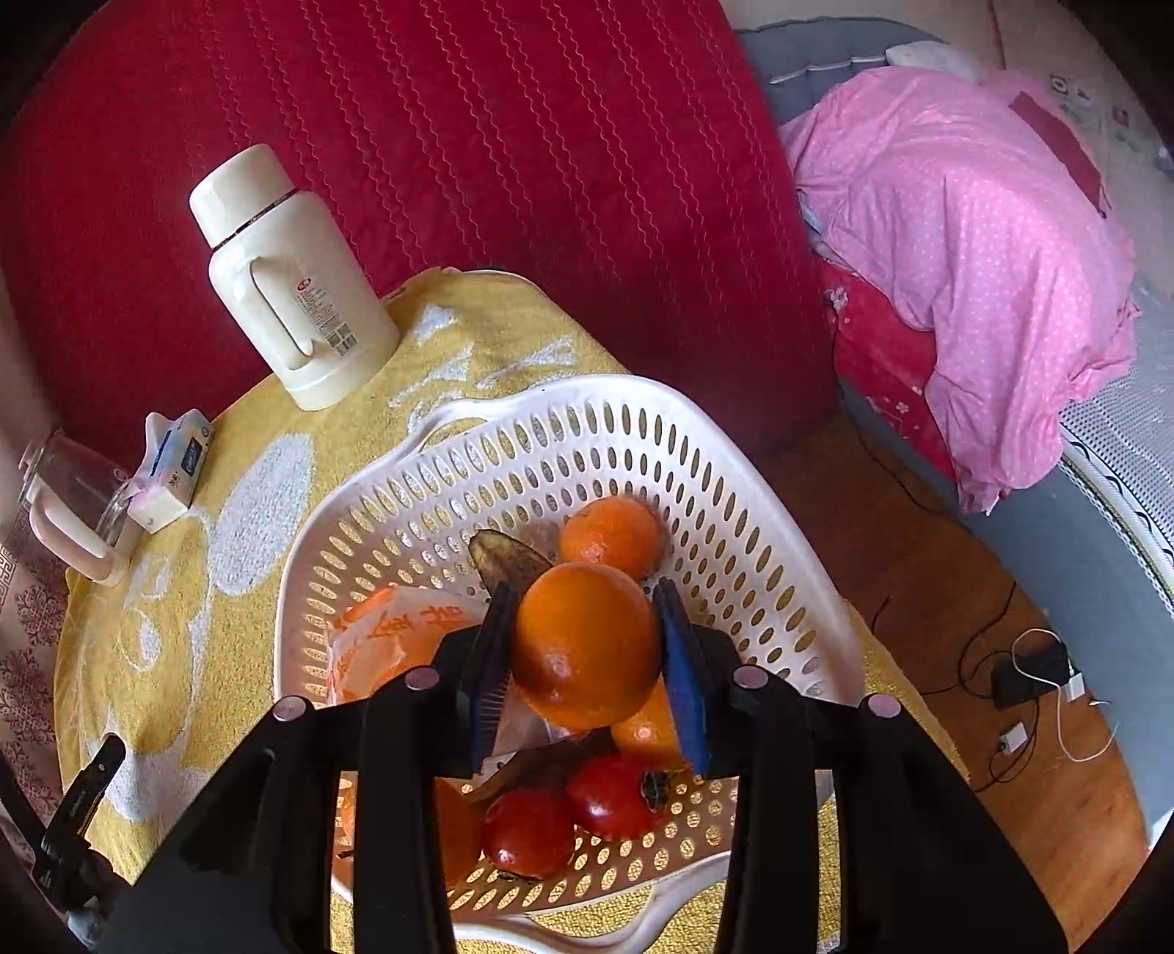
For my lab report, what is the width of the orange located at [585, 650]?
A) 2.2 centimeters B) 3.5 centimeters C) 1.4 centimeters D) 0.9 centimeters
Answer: B
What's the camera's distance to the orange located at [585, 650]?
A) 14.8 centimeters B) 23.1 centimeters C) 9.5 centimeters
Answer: C
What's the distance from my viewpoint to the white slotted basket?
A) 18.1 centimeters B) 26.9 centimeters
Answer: A
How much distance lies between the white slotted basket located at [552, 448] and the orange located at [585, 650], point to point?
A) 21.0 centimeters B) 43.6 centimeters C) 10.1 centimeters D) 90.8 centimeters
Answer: C
